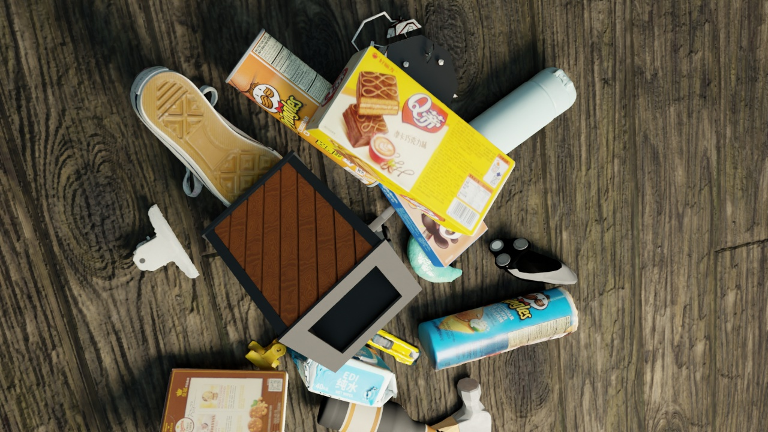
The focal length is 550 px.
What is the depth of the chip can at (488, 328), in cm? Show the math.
Edge pixels: (422, 348), (575, 306)
Real size across the line of sight ≈ 23.4 cm
Apparent size = √((575 − 422)² + (348 − 306)²) = 159 px
Distance from the camera = focal length × real size / apparent size = 550 × 23.4 / 159 = 80.9 cm
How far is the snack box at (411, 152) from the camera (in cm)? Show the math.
Edge pixels: (333, 83), (494, 199)
Real size across the line of sight ≈ 23.3 cm
Apparent size = √((494 − 333)² + (199 − 83)²) = 198 px
Distance from the camera = focal length × real size / apparent size = 550 × 23.3 / 198 = 64.7 cm
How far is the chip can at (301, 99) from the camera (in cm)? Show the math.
Edge pixels: (230, 73), (378, 183)
Real size across the line of sight ≈ 22.4 cm
Apparent size = √((378 − 230)² + (183 − 73)²) = 184 px
Distance from the camera = focal length × real size / apparent size = 550 × 22.4 / 184 = 67.0 cm
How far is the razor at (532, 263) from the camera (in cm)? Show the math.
Edge pixels: (492, 240), (572, 284)
Real size across the line of sight ≈ 13.7 cm
Apparent size = √((572 − 492)² + (284 − 240)²) = 91 px
Distance from the camera = focal length × real size / apparent size = 550 × 13.7 / 91 = 82.8 cm
